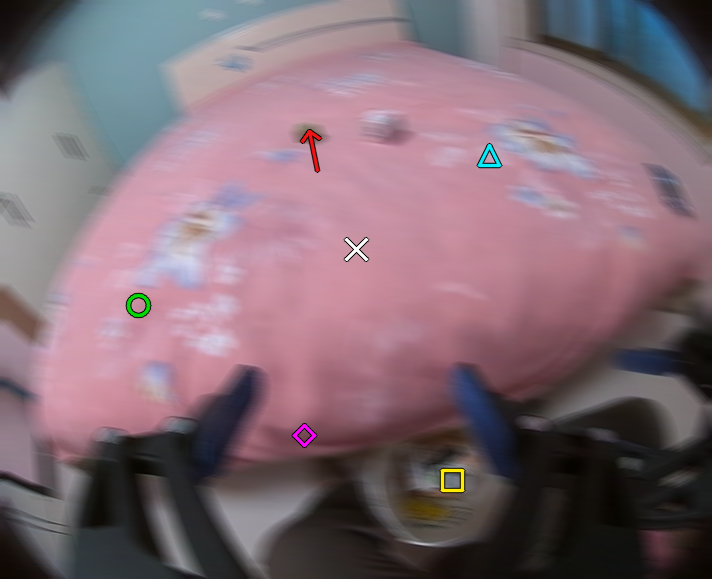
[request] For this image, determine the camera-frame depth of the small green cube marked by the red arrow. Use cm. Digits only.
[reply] 44.0
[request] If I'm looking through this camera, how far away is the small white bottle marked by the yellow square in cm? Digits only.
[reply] 48.8
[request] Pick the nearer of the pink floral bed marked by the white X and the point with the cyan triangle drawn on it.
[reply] pink floral bed marked by the white X
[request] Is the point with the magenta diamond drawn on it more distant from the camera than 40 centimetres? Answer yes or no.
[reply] no
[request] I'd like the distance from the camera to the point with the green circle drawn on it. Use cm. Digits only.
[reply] 29.8
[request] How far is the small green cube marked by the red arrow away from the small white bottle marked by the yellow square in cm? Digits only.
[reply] 78.8
